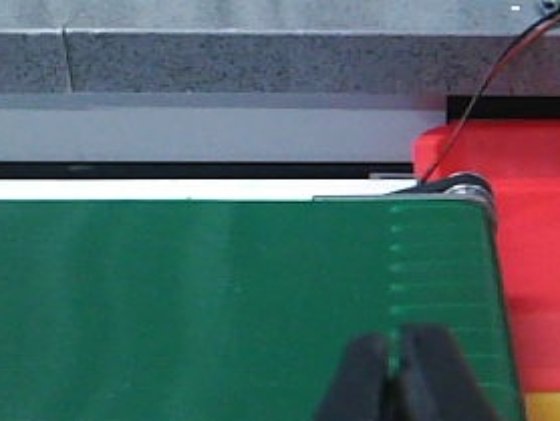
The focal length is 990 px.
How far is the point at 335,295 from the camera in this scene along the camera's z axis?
1.190 feet

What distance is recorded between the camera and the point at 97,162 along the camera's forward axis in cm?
63.1

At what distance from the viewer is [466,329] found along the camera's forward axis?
0.34 metres

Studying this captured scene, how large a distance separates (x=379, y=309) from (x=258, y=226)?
7.8cm

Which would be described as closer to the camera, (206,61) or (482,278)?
(482,278)

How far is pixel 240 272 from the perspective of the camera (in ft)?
1.25

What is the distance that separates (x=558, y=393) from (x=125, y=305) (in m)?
0.16

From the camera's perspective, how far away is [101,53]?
577mm

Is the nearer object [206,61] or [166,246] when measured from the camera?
[166,246]

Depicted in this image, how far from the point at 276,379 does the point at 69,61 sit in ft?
1.04

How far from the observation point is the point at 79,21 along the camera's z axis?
0.59m

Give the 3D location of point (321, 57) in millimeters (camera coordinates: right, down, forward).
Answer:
(23, -87, 563)

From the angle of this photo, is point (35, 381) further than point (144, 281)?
No

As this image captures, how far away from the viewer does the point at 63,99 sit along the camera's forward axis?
603mm

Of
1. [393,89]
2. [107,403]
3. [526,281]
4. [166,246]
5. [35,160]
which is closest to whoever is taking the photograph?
[107,403]

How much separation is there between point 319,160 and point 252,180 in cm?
4.3

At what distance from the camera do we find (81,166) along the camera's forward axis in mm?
633

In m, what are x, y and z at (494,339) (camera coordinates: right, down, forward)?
(0.072, 0.043, 0.332)

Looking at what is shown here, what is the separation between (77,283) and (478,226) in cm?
15.7

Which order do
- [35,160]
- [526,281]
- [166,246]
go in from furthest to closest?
[35,160] > [526,281] > [166,246]

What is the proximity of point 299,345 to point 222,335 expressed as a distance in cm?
2.7

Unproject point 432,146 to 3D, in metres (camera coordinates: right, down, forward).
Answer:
(0.088, -0.037, 0.567)

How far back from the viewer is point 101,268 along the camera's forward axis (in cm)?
38.9
